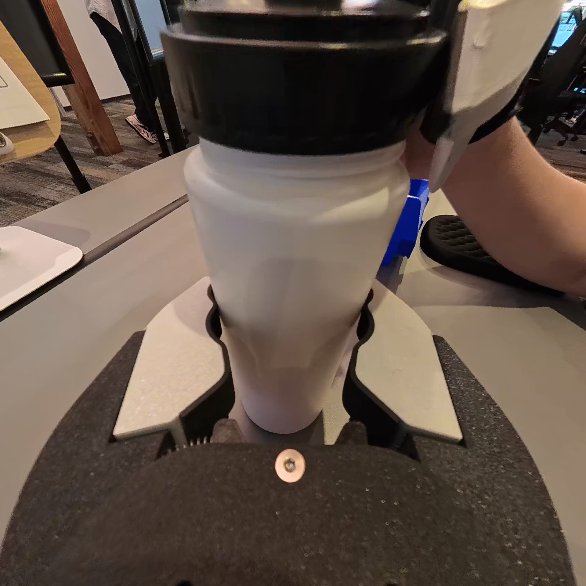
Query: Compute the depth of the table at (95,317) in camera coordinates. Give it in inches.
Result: 10.1 inches.
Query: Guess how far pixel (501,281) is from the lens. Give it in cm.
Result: 31.8 centimeters.
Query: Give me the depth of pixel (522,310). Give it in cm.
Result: 28.9 centimeters.
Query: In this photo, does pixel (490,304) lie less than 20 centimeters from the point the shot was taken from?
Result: No.
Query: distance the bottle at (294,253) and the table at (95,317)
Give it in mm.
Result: 282 millimeters.
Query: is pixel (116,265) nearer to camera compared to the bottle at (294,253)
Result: No.
